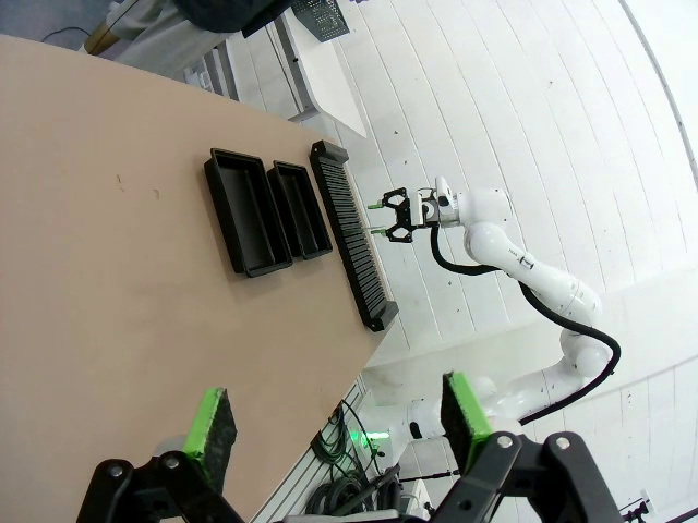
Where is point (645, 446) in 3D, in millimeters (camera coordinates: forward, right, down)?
(1771, 1840, 1113)

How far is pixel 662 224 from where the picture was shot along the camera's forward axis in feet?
5.346

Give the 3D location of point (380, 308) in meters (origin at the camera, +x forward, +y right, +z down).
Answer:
(1.002, 0.080, 0.107)

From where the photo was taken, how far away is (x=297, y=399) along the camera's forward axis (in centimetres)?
58.2

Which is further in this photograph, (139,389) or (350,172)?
(350,172)

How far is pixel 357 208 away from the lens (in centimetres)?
111.1

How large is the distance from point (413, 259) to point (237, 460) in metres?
1.748

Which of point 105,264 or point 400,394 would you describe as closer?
point 105,264

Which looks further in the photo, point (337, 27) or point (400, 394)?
point (400, 394)

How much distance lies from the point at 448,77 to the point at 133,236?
6.396 feet

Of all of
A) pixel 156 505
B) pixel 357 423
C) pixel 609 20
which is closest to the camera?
pixel 156 505

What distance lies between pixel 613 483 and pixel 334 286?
2.413 m

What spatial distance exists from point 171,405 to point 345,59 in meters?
2.139

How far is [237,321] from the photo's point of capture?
509mm

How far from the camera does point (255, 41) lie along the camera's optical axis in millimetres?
2201

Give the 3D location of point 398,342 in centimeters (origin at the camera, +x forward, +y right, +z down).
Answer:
(216.6, 27.8, 42.2)

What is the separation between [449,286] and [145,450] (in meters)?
1.883

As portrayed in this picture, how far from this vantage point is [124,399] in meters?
0.311

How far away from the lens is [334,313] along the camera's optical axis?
2.637 feet

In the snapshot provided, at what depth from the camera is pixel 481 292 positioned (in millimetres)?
2001

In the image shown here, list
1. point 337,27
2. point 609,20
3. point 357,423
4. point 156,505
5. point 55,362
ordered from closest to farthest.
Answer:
1. point 156,505
2. point 55,362
3. point 357,423
4. point 337,27
5. point 609,20

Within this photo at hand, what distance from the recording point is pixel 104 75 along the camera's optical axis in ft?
1.212

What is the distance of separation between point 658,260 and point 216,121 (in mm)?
2164
